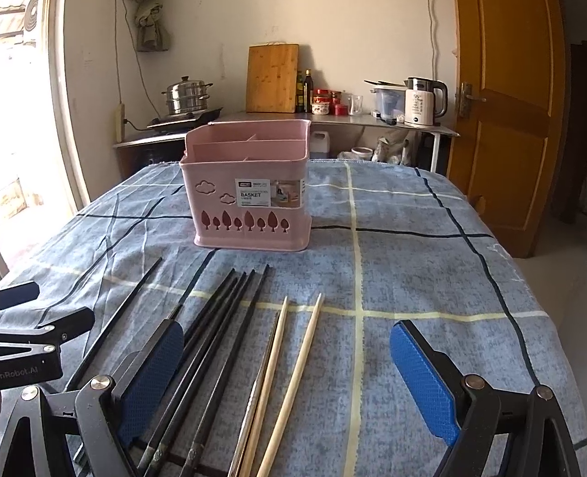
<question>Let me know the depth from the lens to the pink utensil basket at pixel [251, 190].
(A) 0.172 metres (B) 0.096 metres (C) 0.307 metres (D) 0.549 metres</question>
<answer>(C) 0.307 metres</answer>
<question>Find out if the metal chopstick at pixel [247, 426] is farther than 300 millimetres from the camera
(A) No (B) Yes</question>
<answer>(A) No</answer>
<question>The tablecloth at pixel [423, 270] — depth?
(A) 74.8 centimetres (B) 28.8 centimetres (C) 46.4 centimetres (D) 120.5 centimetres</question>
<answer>(B) 28.8 centimetres</answer>
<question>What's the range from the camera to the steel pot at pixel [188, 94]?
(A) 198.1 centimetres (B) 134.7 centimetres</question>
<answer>(B) 134.7 centimetres</answer>
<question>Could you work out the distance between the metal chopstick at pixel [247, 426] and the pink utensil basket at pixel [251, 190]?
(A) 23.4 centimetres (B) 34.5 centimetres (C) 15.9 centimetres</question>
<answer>(A) 23.4 centimetres</answer>
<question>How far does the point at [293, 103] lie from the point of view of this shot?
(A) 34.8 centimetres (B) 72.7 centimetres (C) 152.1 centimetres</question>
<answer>(C) 152.1 centimetres</answer>
